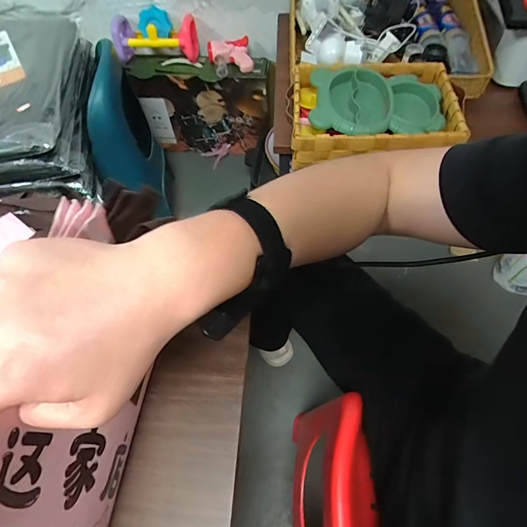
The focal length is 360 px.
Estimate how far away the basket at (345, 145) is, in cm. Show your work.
Opposite edges: (292, 130), (469, 128)
True size: about 37.0 cm
Size in pixels = sqrt((469 - 292)^2 + (130 - 128)^2) = 177 px
Distance from the camera = focal length * true size / size in pixels = 360 * 37.0 / 177 = 75.3 cm
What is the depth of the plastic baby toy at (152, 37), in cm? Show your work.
Opposite edges: (111, 33), (197, 33)
True size: about 27.5 cm
Size in pixels = 197 - 111 = 86 px
Distance from the camera = focal length * true size / size in pixels = 360 * 27.5 / 86 = 115.1 cm
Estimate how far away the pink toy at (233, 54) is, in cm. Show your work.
Opposite edges: (208, 55), (250, 55)
True size: about 13.7 cm
Size in pixels = 250 - 208 = 42 px
Distance from the camera = focal length * true size / size in pixels = 360 * 13.7 / 42 = 117.4 cm
